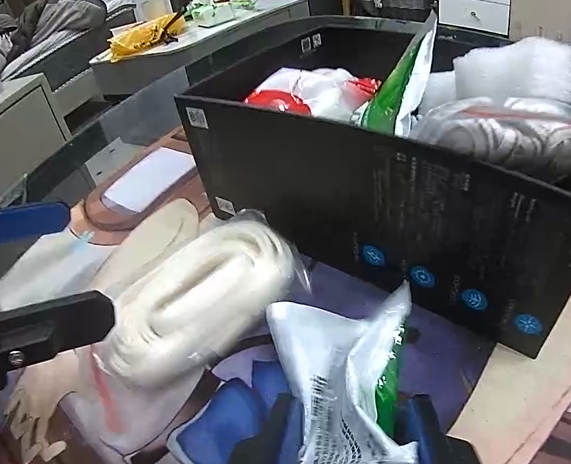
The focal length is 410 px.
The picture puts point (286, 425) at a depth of 10 centimetres.
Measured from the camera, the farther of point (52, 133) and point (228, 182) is point (52, 133).
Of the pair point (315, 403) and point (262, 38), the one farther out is point (262, 38).
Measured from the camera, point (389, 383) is 12 centimetres away.
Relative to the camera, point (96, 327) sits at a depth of 13 centimetres.
